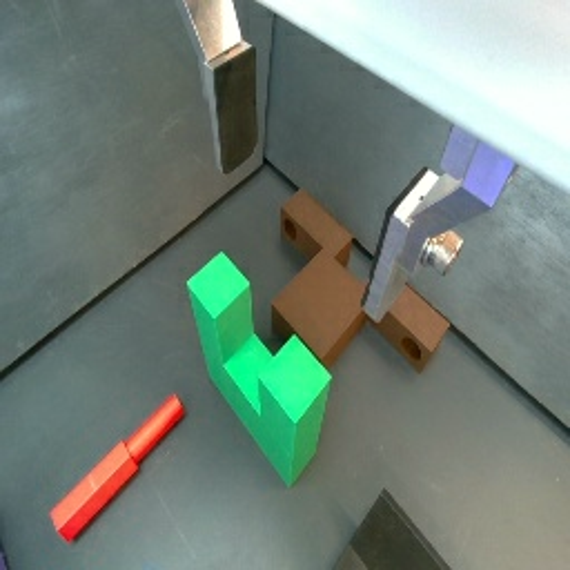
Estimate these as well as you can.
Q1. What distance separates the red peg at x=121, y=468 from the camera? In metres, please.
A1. 0.254m.

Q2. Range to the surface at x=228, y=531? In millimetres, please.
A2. 251mm.

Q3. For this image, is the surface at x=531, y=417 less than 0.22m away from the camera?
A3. No.

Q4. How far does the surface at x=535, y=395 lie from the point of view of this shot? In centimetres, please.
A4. 29.0cm.

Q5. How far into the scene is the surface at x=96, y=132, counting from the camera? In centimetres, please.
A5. 32.9cm.

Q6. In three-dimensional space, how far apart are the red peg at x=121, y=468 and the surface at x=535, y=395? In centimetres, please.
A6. 33.5cm.

